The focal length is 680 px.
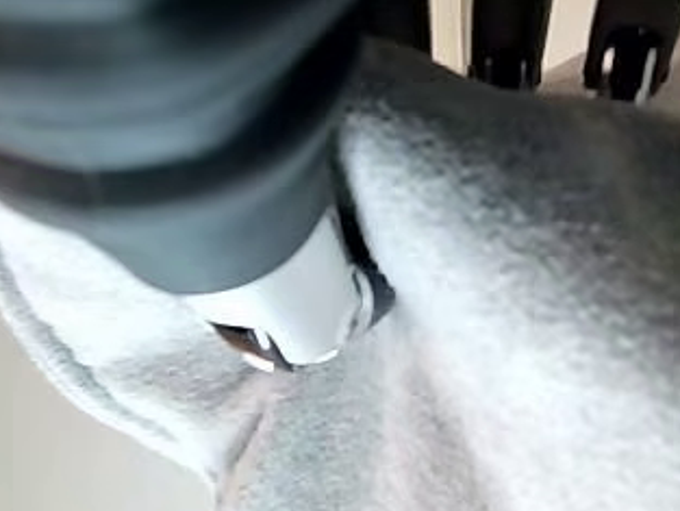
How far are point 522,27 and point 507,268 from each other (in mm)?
56

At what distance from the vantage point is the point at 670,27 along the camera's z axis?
0.115m

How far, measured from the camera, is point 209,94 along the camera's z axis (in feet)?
0.213

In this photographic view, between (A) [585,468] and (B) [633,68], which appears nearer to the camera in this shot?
(A) [585,468]

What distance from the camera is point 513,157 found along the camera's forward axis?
0.286 feet

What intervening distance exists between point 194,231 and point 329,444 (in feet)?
0.195

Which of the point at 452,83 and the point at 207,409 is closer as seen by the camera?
the point at 452,83

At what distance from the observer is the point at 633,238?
0.085m

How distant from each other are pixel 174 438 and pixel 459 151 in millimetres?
82

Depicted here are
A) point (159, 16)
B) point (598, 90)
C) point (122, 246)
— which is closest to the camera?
point (159, 16)

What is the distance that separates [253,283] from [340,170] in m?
0.019

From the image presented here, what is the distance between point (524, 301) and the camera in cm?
8.6

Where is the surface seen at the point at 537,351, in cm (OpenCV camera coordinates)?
(2.6, 1.2, 8.7)

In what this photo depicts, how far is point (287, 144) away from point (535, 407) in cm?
4.8

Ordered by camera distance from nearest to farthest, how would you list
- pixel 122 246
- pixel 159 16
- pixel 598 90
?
pixel 159 16 < pixel 122 246 < pixel 598 90

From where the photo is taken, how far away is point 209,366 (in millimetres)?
127

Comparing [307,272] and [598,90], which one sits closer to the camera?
[307,272]

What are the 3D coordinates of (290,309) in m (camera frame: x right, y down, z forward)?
(-0.007, 0.008, 0.101)

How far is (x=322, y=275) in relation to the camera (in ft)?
0.324

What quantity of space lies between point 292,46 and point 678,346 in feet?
0.192

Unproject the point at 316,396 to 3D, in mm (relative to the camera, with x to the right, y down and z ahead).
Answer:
(-4, 25, 123)

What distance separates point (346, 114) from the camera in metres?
0.090

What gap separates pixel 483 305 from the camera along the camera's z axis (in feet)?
0.292
